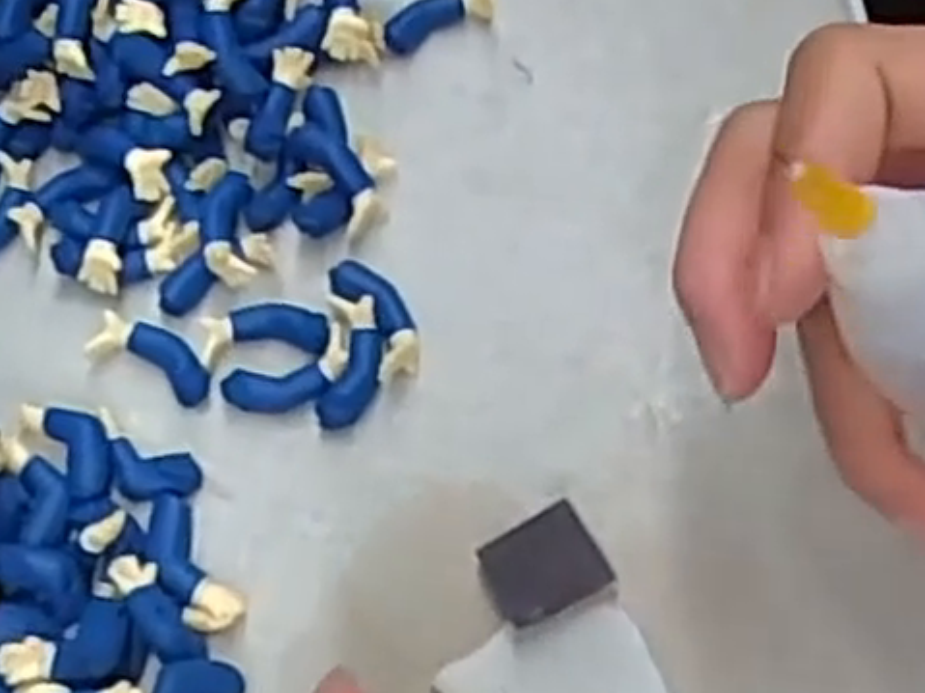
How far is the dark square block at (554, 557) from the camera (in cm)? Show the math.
Opposite edges: (488, 602), (596, 542)
Physical size ≈ 2.4 cm
Size in pixels = √((596 - 488)² + (602 - 542)²) = 124 px
Focal length ≈ 1350 px
Depth = focal length · physical size / size in pixels = 1350 · 2.4 / 124 = 26.1 cm
